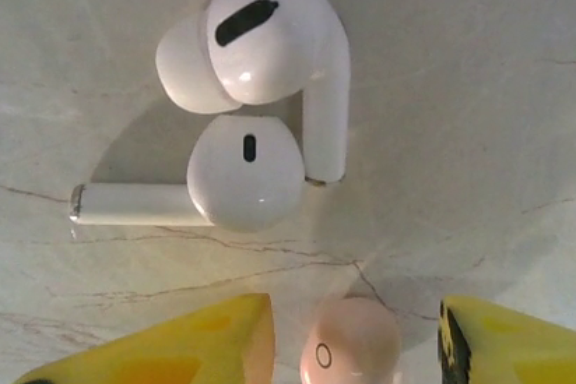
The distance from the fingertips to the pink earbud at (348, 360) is 0.7 cm.
